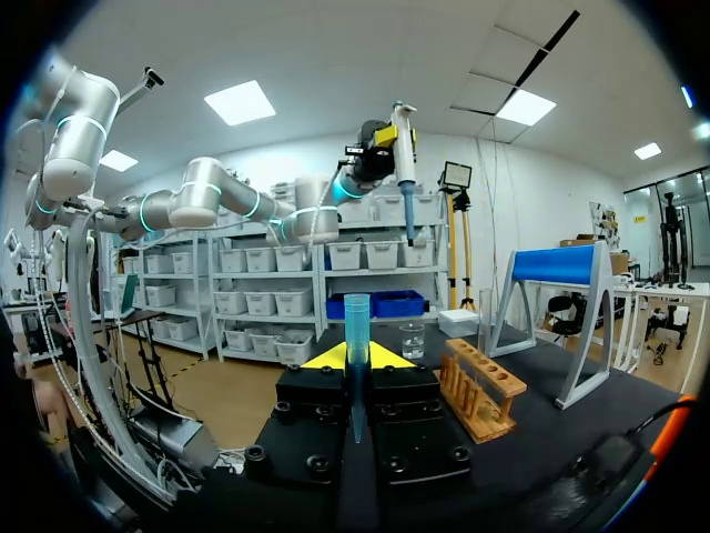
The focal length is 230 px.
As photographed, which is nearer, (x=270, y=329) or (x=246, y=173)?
(x=270, y=329)

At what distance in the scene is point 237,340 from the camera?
209.9 centimetres

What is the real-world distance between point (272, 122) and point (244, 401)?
2777 mm

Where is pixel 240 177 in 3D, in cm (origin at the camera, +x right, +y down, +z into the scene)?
(-156.0, -107.4, 263.8)

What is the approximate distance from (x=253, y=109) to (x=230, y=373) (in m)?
2.637

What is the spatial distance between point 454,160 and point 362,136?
8.768 feet

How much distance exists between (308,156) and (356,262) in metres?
1.543

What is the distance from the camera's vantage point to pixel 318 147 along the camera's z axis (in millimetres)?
2622

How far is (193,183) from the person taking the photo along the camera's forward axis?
0.463 meters

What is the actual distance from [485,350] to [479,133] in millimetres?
3128

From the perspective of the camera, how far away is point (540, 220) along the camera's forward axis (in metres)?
2.543

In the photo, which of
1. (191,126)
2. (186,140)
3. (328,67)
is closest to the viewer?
(328,67)

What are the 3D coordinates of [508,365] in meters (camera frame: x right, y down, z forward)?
(0.348, 0.249, 0.426)

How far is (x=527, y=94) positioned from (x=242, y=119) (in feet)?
9.922

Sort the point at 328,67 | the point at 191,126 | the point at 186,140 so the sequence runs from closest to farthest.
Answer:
the point at 328,67 < the point at 191,126 < the point at 186,140

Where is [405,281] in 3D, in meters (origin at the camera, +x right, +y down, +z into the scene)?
(0.506, 0.242, 2.562)

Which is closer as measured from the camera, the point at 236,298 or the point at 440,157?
the point at 236,298

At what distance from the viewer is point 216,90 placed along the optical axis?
1447mm

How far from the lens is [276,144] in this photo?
2640 millimetres

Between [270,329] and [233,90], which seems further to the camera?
[270,329]

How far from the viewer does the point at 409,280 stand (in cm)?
255.8

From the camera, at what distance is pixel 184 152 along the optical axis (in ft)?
7.772

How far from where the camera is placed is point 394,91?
1.834m
